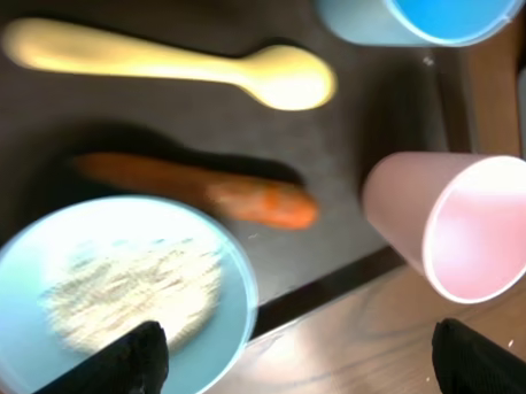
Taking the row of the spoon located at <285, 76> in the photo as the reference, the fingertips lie below it.
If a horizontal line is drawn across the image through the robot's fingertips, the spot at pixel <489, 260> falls above it.
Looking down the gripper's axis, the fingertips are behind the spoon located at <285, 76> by 148 millimeters.
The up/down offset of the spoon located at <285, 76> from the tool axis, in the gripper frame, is 46 millimeters up.
